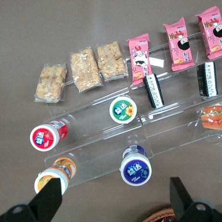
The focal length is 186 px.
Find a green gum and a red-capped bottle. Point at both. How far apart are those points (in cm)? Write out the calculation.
Green gum: pixel (124, 109), depth ≈ 37.5 cm
Red-capped bottle: pixel (48, 135), depth ≈ 37.9 cm
Gap in the image plane ≈ 16.5 cm
Depth gap = 37.9 - 37.5 = 0.4 cm
Straight-line distance = √(gap in the image plane² + depth gap²) = √(16.5² + 0.4²) = 16.5 cm
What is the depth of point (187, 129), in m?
0.549
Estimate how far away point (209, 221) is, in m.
0.087
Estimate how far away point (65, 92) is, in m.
0.539
